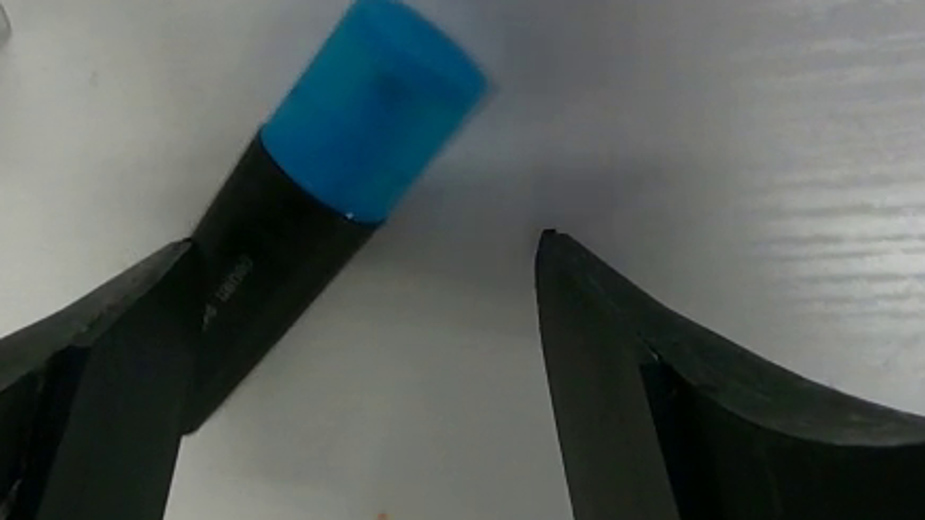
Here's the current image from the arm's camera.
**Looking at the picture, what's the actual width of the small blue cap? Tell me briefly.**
roughly 1.4 in

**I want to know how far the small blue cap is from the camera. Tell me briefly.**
About 5.1 in.

